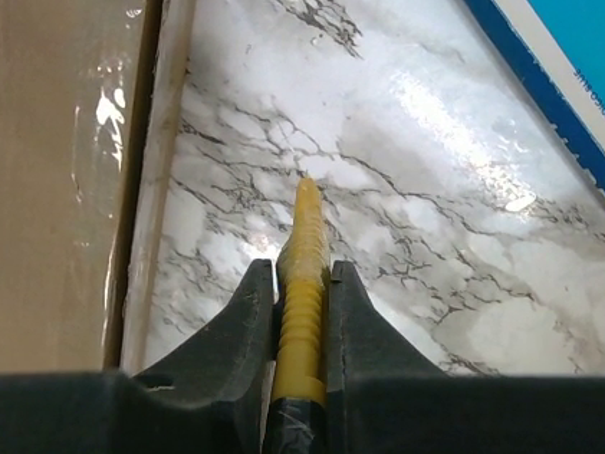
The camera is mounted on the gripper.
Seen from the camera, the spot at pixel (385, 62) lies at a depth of 25 cm.
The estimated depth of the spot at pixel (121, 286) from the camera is 23 cm.
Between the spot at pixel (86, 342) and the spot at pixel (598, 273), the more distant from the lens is the spot at pixel (598, 273).
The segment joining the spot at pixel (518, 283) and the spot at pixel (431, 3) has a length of 14 cm.
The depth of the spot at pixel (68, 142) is 21 cm.
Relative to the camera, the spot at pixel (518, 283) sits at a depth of 28 cm.
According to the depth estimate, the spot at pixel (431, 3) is 24 cm from the camera.
